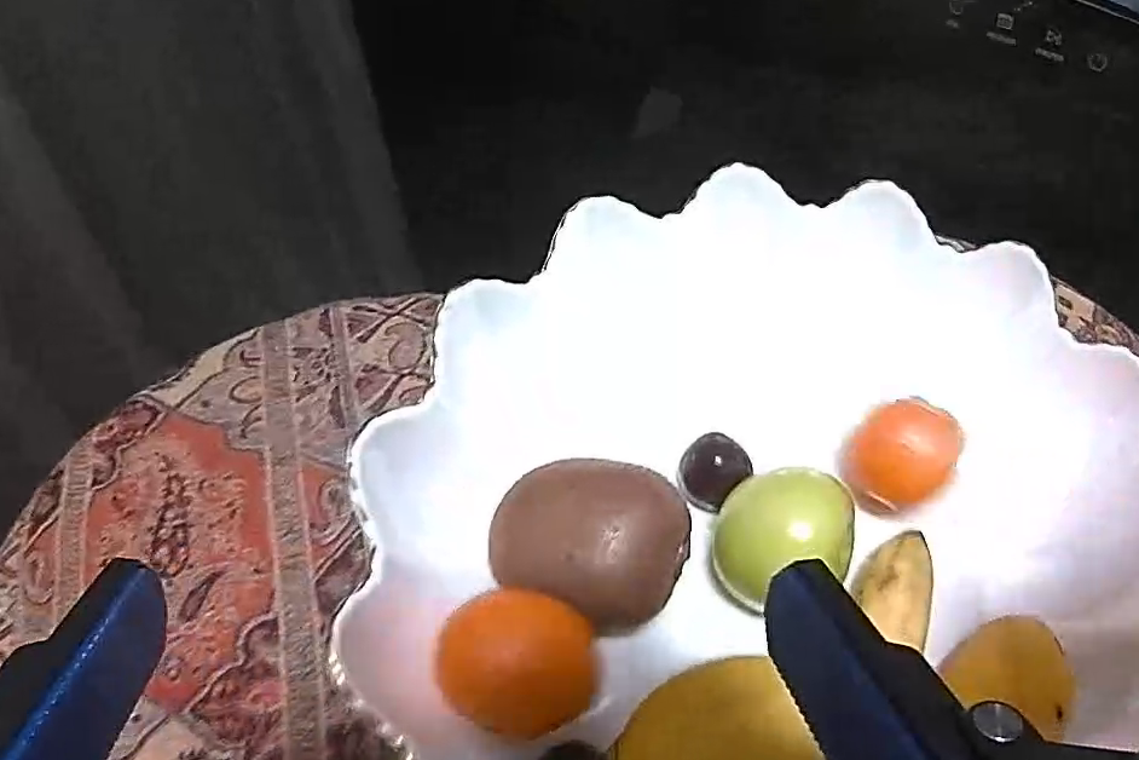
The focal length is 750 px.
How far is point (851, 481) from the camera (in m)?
0.249
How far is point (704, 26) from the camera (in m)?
0.361
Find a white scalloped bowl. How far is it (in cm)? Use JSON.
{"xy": [1068, 369], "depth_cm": 21.0}
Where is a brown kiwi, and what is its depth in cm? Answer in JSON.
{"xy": [587, 541], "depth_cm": 20.7}
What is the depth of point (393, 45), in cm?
46.8
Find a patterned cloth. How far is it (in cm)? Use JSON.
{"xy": [233, 502], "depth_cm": 29.6}
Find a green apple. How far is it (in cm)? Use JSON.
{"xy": [784, 535], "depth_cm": 20.3}
